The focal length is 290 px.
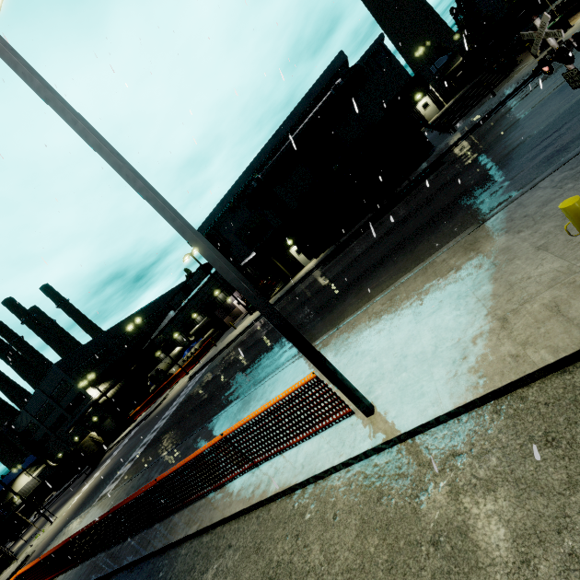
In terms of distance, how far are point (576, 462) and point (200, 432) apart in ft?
41.8

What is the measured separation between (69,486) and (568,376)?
68122 millimetres

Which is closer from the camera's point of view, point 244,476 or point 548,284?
point 548,284

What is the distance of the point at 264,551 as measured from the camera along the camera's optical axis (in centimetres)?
484

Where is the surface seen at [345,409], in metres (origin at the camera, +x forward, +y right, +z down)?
(5.58, 1.05, 2.25)

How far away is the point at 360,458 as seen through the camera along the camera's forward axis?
4.72m

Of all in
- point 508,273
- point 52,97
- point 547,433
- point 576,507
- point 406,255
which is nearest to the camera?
point 576,507

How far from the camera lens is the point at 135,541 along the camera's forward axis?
8.83 metres

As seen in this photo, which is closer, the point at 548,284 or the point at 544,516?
the point at 544,516

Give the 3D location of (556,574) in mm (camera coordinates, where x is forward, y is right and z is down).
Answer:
(2322, 2087, 2227)

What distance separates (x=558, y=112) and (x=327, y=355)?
1174 cm

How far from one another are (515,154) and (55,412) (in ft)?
222

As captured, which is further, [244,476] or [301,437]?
[244,476]

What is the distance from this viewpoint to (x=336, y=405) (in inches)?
221

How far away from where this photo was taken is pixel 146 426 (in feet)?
102

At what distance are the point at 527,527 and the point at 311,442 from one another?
3.77 m

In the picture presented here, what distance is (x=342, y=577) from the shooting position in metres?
3.56

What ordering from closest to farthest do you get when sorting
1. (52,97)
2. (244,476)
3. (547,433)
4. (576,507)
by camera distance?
1. (576,507)
2. (547,433)
3. (52,97)
4. (244,476)

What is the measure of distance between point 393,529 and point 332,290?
1215cm

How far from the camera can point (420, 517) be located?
3406 millimetres

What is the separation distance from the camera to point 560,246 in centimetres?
481

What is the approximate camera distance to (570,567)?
2.29 meters

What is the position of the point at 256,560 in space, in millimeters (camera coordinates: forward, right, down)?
(4821, -550, 4402)
